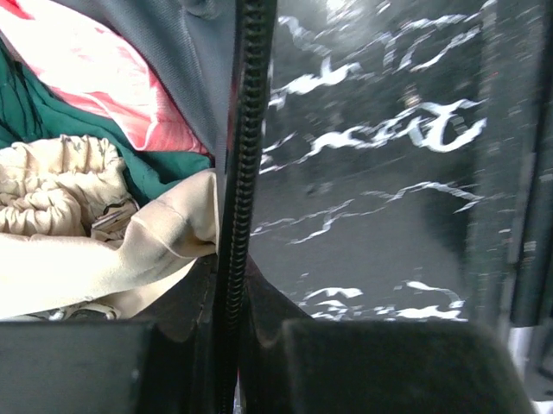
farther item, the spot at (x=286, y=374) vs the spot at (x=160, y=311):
The spot at (x=160, y=311).
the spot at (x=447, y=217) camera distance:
23 cm.
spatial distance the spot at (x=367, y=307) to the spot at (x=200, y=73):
19 cm.
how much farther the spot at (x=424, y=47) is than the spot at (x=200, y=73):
3 cm.
